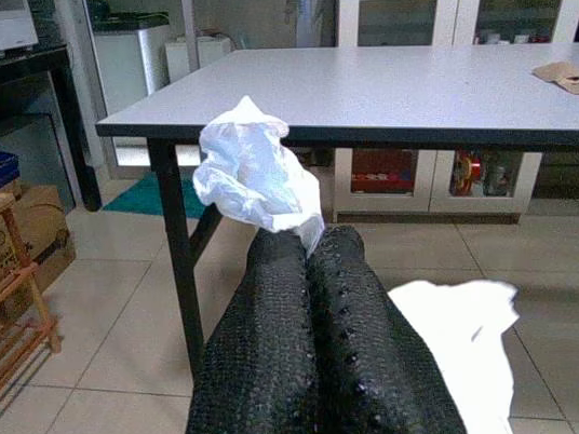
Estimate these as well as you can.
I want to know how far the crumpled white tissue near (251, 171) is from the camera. It's about 9.4 cm away.
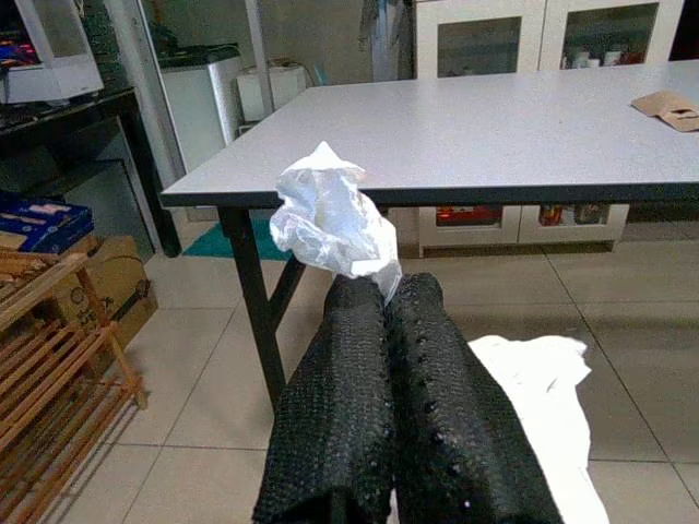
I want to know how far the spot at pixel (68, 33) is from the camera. It's about 124.5 cm away.
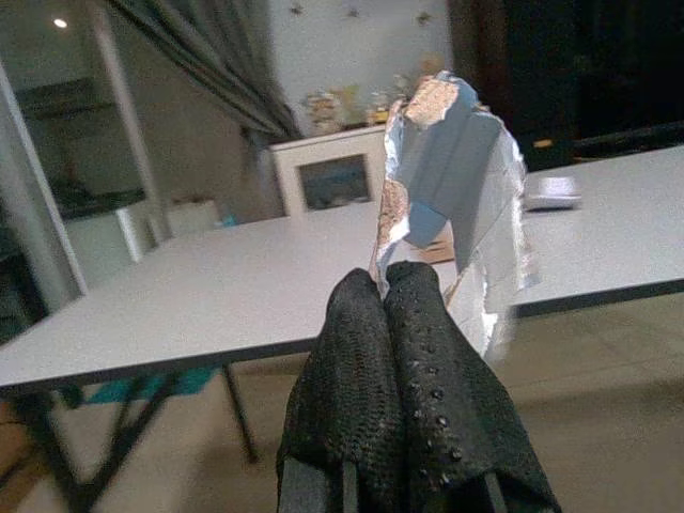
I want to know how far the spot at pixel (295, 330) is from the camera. It's about 50.3 cm away.
